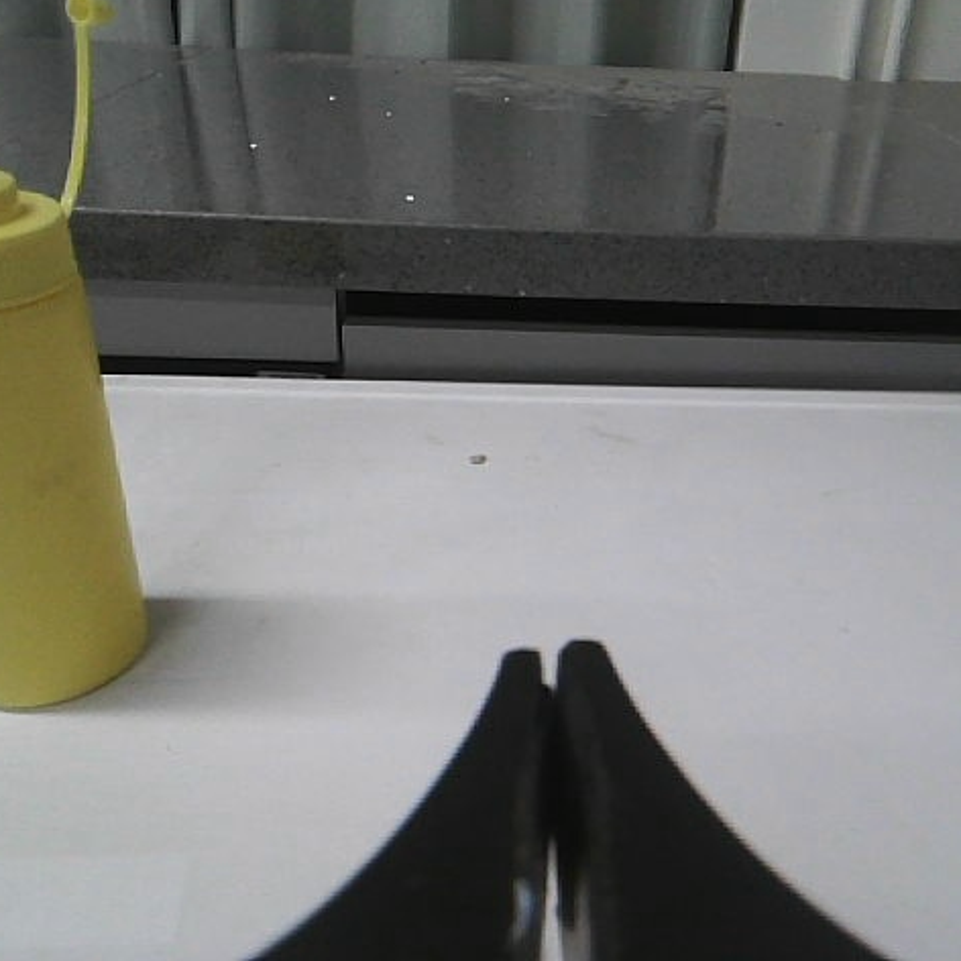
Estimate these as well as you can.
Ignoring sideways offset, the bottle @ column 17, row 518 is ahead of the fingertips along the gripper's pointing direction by 184 mm.
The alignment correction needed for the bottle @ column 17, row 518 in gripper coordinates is 168 mm left and 58 mm down.
